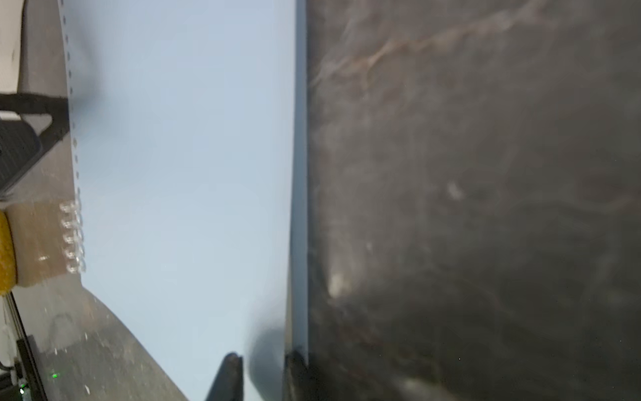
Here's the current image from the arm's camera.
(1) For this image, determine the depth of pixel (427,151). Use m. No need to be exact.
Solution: 0.07 m.
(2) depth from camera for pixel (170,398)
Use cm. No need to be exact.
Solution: Roughly 16 cm.
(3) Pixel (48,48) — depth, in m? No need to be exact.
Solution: 0.20 m from the camera.
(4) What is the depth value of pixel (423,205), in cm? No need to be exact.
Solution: Around 7 cm.
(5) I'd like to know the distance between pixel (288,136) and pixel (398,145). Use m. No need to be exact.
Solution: roughly 0.03 m
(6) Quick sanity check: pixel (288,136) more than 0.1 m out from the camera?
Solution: no
